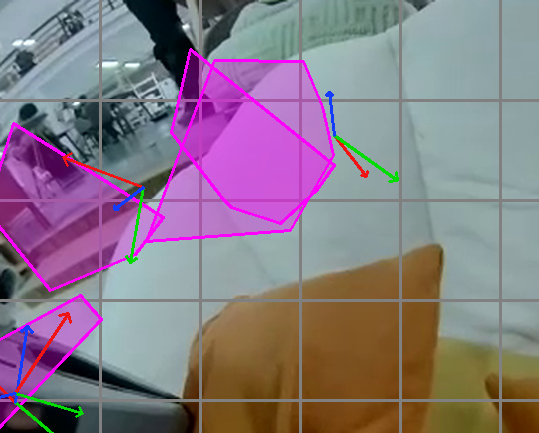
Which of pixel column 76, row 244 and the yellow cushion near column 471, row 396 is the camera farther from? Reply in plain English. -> Between pixel column 76, row 244 and the yellow cushion near column 471, row 396, the one lying at greater depth is pixel column 76, row 244.
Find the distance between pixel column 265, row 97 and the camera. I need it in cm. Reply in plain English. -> In camera coordinates, pixel column 265, row 97 has a depth of 32.4 cm.
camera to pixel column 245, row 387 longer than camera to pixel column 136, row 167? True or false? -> false
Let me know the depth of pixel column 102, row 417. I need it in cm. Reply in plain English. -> The z-distance from the camera to pixel column 102, row 417 is 7.6 cm.
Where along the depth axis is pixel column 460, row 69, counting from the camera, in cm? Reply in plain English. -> In this image, the depth of pixel column 460, row 69 is roughly 21.8 cm.
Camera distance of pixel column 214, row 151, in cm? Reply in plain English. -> The camera sees pixel column 214, row 151 at a depth of 34.4 cm.
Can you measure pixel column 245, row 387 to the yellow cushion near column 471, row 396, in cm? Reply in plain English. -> The distance of pixel column 245, row 387 from the yellow cushion near column 471, row 396 is about 20.4 cm.
